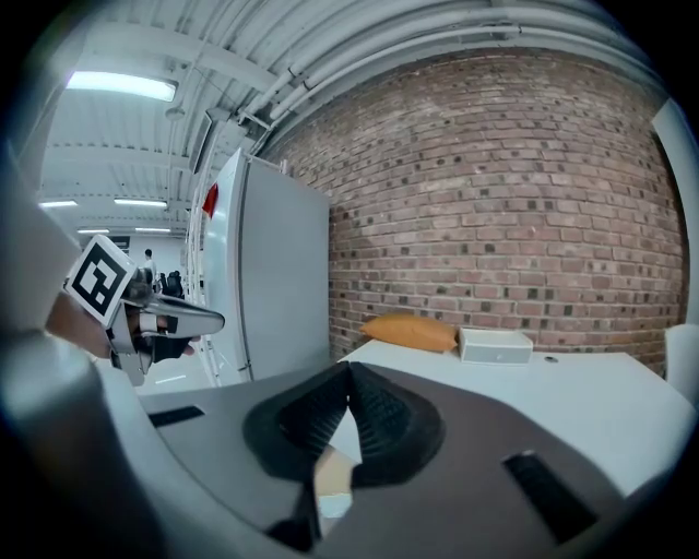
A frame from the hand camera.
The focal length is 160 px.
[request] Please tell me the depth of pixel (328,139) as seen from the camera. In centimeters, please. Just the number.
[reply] 100
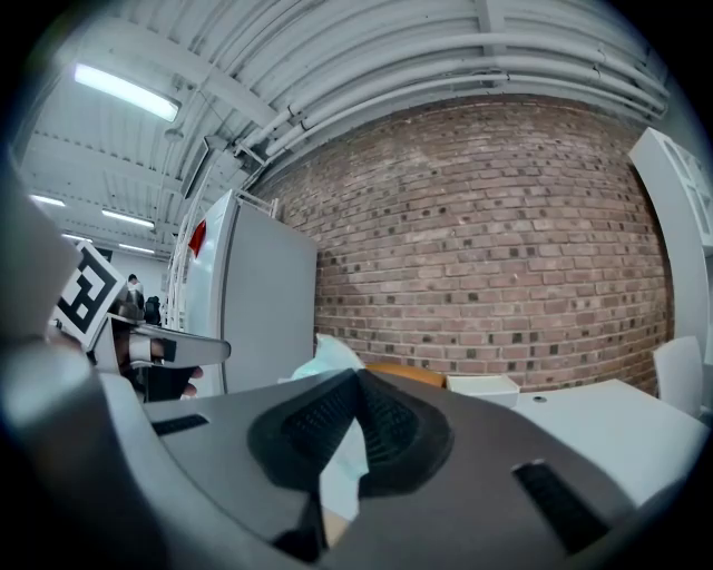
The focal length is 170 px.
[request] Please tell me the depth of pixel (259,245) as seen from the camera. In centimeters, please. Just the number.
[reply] 62
